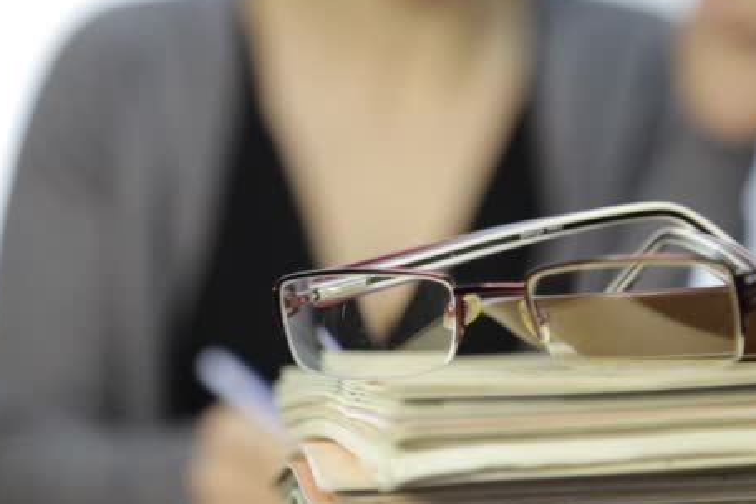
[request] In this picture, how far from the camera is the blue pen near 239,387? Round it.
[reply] About 91 cm
